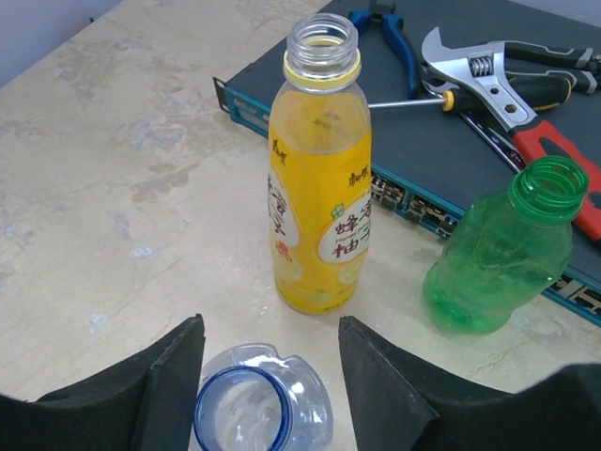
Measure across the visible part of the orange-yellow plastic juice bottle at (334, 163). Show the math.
Physical span ≈ 5.4 cm
Edges: (269, 162), (371, 165)
Apparent span = √((371 - 269)² + (165 - 162)²) = 102 px
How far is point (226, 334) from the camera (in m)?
0.32
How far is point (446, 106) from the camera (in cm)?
35.1
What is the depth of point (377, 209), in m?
0.36
